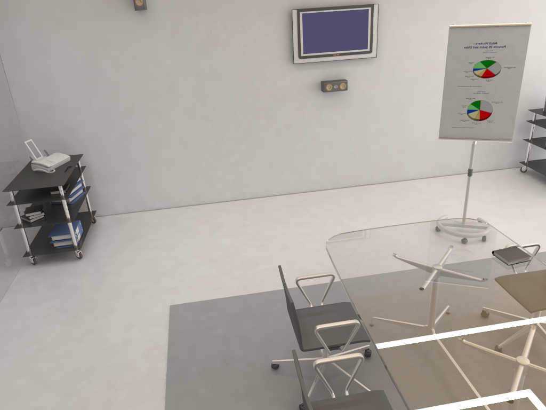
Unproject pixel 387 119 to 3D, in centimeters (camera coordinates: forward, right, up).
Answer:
(604, 146, 109)

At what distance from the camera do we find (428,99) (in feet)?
19.7

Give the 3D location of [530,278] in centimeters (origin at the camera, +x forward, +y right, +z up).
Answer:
(300, 163, -47)

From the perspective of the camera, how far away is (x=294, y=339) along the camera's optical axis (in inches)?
144

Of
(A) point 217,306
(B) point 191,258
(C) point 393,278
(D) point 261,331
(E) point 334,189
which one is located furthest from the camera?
(E) point 334,189

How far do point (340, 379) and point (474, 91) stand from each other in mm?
2896

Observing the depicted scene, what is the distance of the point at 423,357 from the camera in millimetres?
2424

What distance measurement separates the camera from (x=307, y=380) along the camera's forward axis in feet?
10.7

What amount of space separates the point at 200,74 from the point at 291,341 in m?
3.26

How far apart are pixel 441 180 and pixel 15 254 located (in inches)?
205

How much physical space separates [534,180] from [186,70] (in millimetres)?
4654

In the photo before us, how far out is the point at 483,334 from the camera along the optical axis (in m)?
2.56

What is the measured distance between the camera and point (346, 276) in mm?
3135

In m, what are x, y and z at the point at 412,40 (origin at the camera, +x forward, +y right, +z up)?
(5.68, 1.67, 1.97)

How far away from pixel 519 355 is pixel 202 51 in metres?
4.36

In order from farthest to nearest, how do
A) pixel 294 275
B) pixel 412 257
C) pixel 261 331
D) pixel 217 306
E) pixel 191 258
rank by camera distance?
pixel 191 258, pixel 294 275, pixel 217 306, pixel 261 331, pixel 412 257

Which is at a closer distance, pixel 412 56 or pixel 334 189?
pixel 412 56

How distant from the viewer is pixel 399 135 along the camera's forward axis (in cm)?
615

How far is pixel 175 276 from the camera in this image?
15.0 ft

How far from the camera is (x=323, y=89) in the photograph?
18.5ft

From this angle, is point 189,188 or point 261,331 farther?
point 189,188

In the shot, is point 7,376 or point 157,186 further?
point 157,186

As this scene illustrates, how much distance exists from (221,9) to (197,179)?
2.01m
